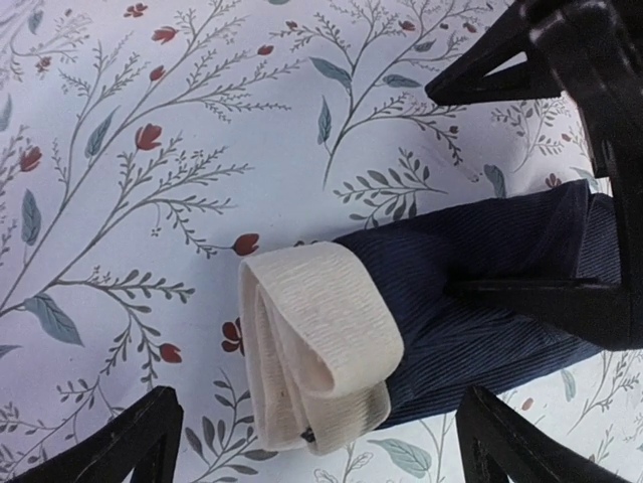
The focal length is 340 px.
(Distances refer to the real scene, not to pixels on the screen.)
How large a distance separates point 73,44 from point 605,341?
1.000 ft

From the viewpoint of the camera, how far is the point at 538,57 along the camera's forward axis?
124 mm

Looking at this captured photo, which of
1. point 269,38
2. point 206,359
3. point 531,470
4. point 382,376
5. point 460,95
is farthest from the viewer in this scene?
point 269,38

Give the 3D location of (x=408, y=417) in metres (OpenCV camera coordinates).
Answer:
(0.037, 0.075, 0.126)

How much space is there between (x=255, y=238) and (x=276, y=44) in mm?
114

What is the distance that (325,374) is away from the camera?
0.093m

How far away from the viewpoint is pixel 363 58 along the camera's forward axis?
7.03 inches

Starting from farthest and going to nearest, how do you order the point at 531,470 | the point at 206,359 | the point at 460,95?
1. the point at 460,95
2. the point at 206,359
3. the point at 531,470

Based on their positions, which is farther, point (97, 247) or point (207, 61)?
point (207, 61)

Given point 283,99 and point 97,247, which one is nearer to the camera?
point 97,247

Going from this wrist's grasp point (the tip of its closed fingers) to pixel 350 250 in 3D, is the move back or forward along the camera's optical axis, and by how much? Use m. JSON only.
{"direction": "forward", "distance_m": 0.030}

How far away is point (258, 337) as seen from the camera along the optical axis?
0.357 ft

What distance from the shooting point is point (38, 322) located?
120 millimetres

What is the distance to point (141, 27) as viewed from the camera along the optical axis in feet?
0.548

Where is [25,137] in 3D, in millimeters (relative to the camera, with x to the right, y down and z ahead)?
(-167, -56, 140)

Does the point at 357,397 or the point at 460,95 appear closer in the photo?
the point at 357,397

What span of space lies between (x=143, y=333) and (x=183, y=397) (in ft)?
0.104

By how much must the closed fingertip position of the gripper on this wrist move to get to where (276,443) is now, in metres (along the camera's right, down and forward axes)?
(-0.015, 0.021, 0.011)

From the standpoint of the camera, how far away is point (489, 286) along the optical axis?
0.119 m

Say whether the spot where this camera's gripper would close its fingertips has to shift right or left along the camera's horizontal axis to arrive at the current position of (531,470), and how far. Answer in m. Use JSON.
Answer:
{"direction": "right", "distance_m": 0.046}

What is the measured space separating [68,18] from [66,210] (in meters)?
0.155

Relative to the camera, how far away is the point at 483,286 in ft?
0.398

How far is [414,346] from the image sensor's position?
0.126m

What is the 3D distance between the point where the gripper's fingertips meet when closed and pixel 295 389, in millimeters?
10

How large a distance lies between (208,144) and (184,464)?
145 mm

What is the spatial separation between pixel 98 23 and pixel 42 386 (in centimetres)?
21.8

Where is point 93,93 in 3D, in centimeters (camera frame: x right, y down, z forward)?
(-12.6, -8.0, 15.2)
